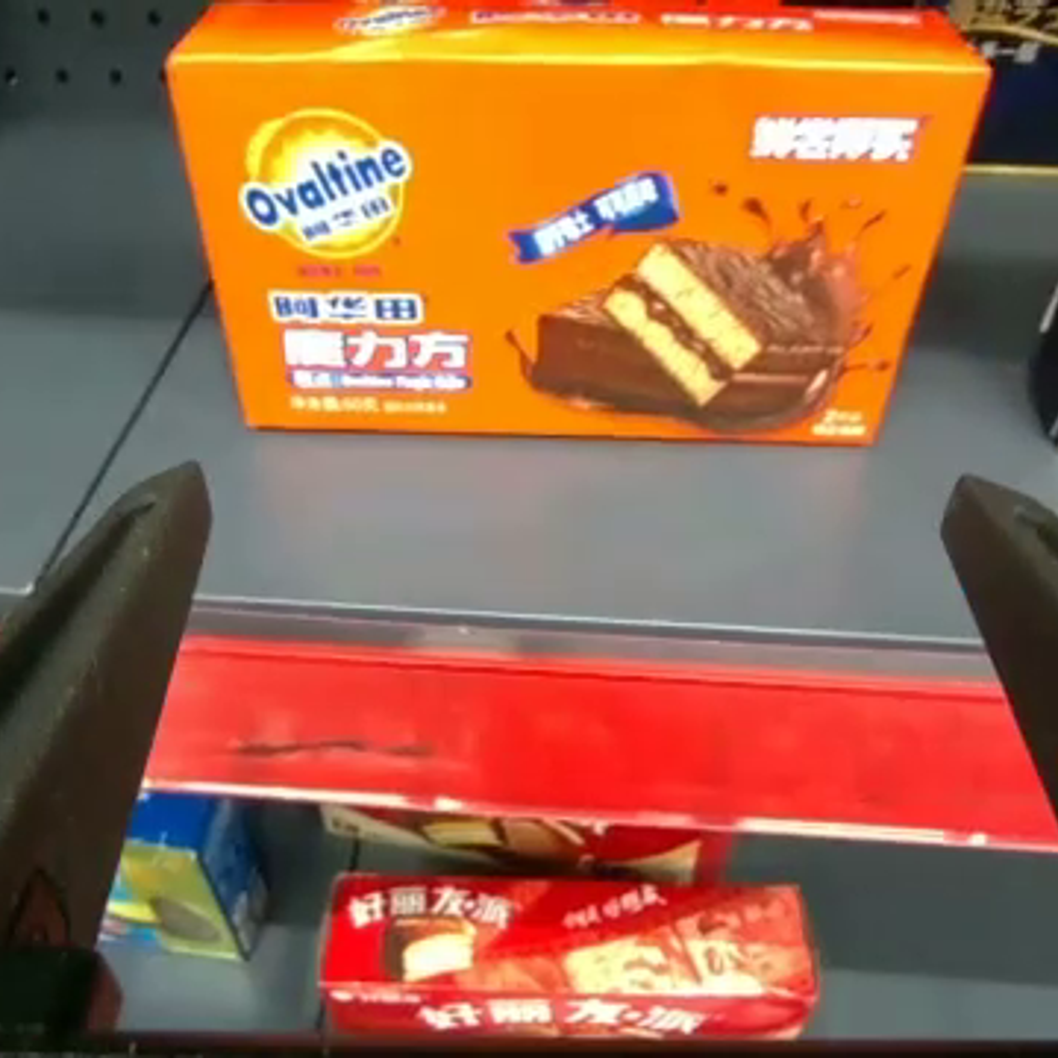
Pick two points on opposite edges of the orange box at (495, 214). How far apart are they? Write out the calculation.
Real size: about 17.0 cm
Edges: (197, 206), (940, 227)
Size in the image = sqrt((940 - 197)^2 + (227 - 206)^2) = 743 px
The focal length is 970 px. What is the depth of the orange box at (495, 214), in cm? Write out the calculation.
Distance = focal length * real size / size in the image = 970 * 17.0 / 743 = 22.2 cm
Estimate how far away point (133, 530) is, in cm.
10.5
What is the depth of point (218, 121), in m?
0.21
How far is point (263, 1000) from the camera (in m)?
0.54
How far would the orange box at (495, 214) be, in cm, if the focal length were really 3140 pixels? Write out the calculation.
Distance = focal length * real size / size in the image = 3140 * 17.0 / 743 = 71.8 cm
